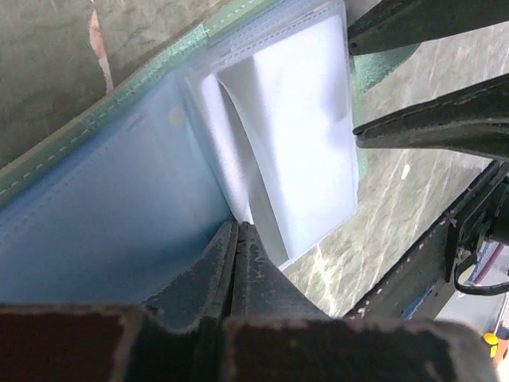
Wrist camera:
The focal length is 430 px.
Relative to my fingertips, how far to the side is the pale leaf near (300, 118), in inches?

right by 0.8 inches

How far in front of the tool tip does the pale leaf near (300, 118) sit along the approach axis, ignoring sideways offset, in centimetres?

about 3.0 centimetres

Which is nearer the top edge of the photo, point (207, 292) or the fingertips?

the fingertips

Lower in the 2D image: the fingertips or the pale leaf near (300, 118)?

the fingertips

